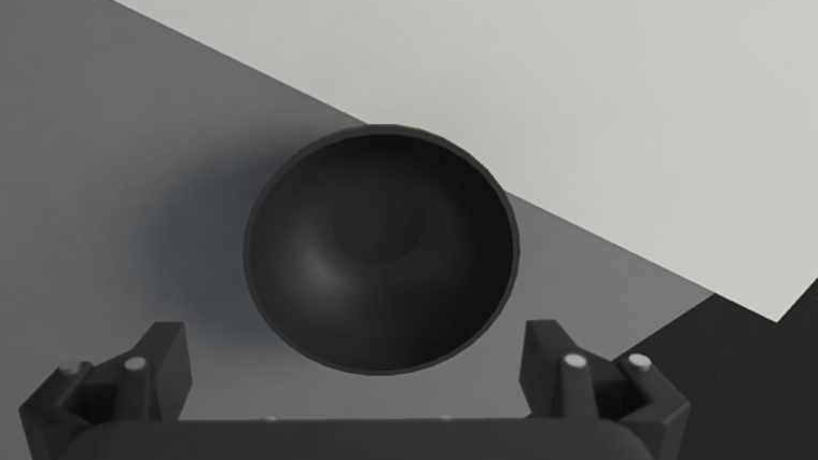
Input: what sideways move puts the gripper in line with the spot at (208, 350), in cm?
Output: left: 8.5
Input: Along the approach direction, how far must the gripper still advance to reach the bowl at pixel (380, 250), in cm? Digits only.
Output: 15.2
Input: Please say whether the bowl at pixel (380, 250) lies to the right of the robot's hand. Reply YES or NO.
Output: YES
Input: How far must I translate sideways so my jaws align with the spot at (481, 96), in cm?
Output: right: 6.0
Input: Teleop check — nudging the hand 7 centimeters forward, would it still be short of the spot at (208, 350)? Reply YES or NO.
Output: YES
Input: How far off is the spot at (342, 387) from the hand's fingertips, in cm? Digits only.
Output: 20.6
